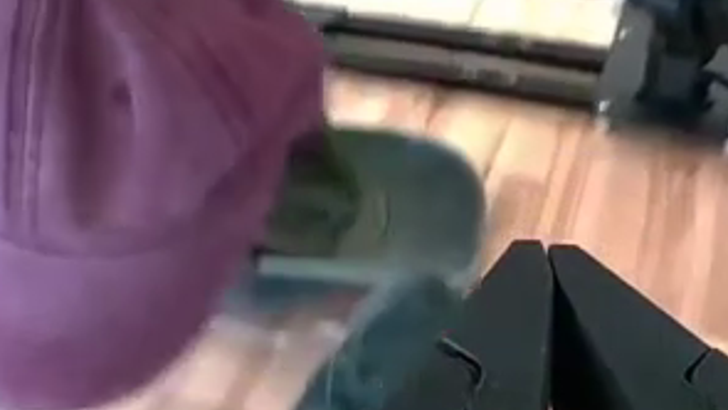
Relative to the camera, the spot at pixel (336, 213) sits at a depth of 626 mm.
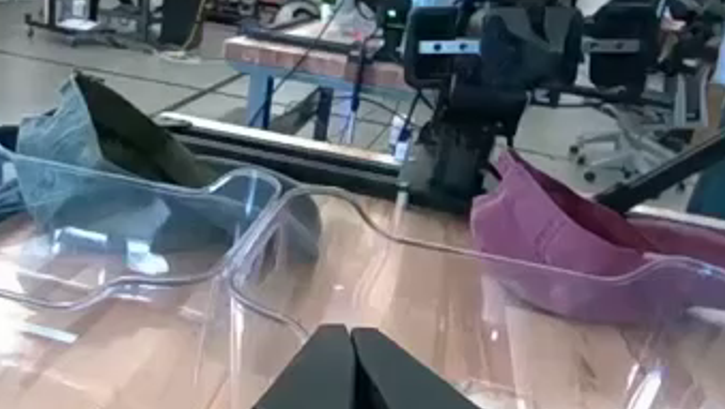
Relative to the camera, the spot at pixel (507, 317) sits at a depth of 516 mm.
